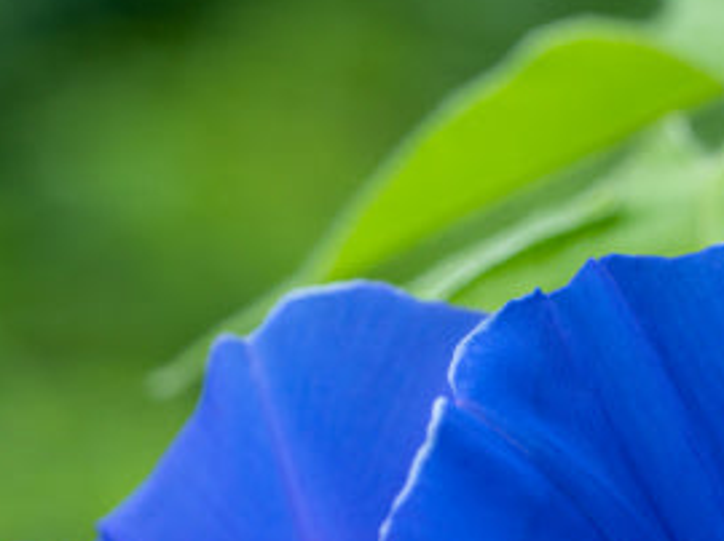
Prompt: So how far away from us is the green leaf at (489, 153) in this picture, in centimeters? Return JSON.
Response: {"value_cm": 24.9}

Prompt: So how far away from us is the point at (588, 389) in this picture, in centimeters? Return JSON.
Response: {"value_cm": 19.4}

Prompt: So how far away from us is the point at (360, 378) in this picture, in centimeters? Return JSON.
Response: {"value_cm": 20.9}

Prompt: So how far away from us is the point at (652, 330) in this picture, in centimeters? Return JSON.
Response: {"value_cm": 19.5}

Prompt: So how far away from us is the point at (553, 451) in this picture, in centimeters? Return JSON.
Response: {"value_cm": 19.0}

